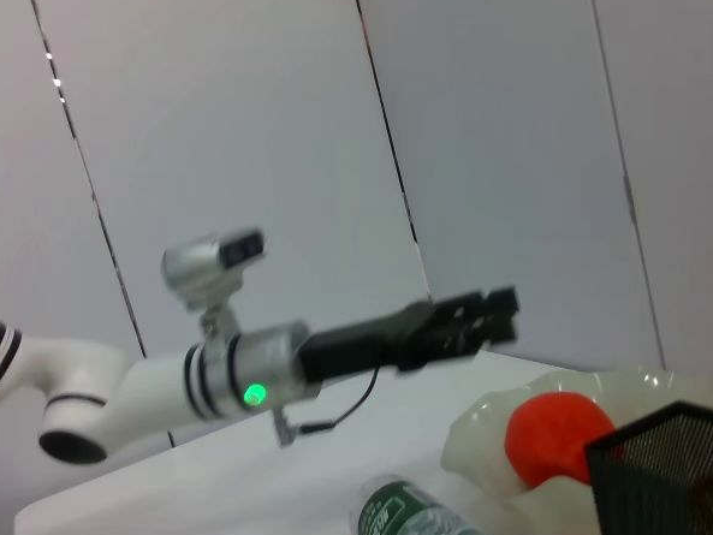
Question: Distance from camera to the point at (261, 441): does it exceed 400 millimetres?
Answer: Yes

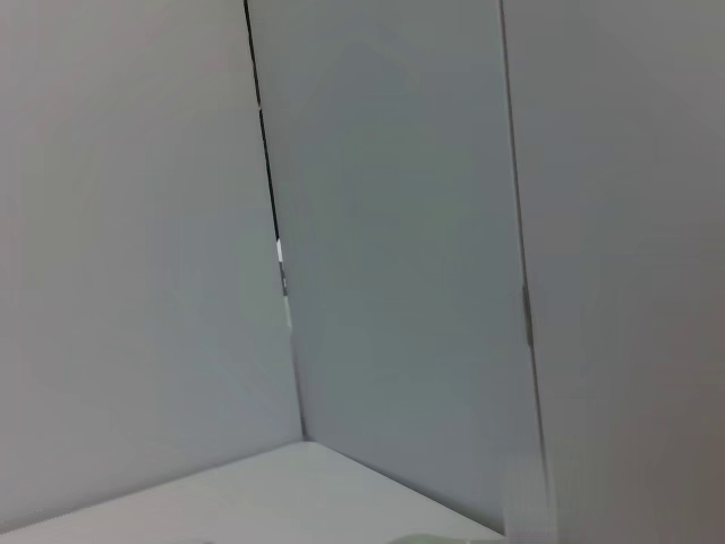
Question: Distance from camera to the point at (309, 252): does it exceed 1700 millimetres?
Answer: No

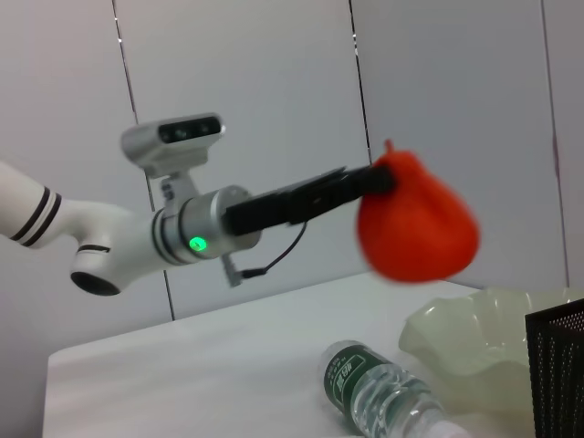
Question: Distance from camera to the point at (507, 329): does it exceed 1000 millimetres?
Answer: No

